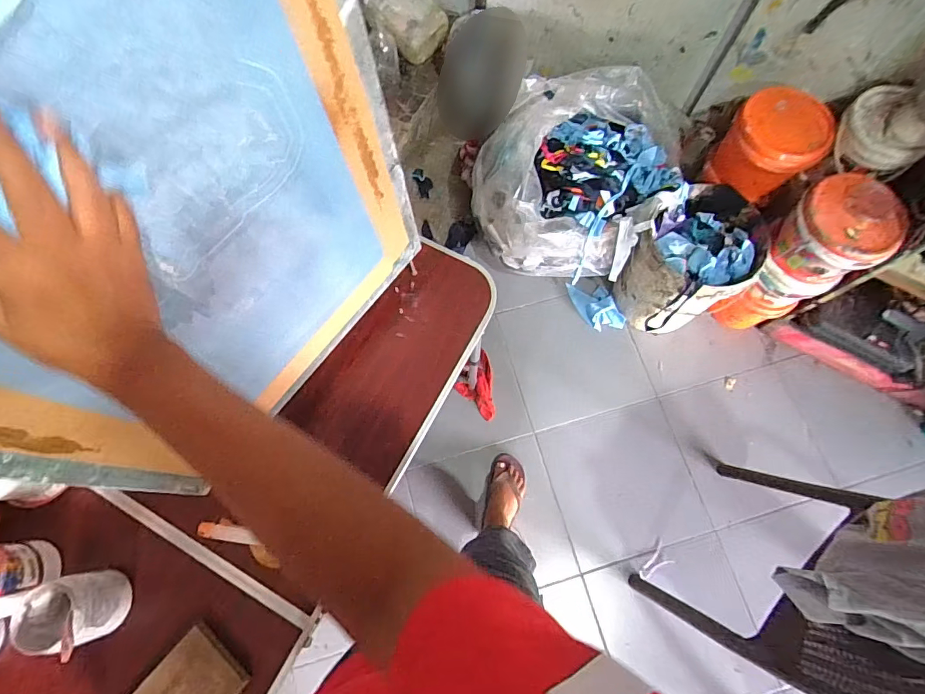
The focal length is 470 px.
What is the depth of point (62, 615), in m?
0.567
